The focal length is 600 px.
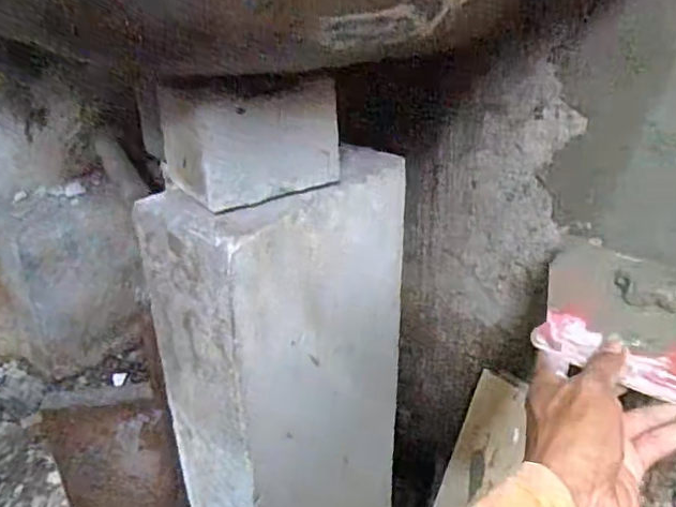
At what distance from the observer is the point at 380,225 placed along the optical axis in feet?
1.608

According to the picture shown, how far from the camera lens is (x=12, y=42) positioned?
3.348 feet

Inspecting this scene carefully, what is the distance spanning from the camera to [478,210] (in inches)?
25.36

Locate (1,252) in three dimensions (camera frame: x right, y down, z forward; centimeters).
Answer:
(-62.0, -0.2, 111.8)

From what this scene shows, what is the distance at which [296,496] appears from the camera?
528 mm

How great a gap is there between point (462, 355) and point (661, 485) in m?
0.255

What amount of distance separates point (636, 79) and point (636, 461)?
0.966ft

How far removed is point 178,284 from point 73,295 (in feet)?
2.656

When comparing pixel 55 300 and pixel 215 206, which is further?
pixel 55 300

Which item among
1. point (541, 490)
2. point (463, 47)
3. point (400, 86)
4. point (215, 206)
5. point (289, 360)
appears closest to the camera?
point (541, 490)

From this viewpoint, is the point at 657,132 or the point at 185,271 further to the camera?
the point at 657,132

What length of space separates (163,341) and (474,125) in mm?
363

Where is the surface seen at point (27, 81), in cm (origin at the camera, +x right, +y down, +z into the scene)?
(-53.8, -29.7, 106.0)

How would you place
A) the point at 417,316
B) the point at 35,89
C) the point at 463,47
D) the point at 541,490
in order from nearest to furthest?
the point at 541,490 < the point at 463,47 < the point at 417,316 < the point at 35,89

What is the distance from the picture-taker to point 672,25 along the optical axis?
0.445 meters

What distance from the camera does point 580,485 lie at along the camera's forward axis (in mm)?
322

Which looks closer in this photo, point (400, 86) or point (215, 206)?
point (215, 206)

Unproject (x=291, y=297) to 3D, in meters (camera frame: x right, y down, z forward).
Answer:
(-0.033, 0.032, 0.430)

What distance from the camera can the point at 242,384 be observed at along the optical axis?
41.9 cm

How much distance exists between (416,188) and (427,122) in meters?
0.084

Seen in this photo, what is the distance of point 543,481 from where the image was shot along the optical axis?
32.0 centimetres

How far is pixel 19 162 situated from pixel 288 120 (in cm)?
91.9

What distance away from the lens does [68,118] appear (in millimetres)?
1131
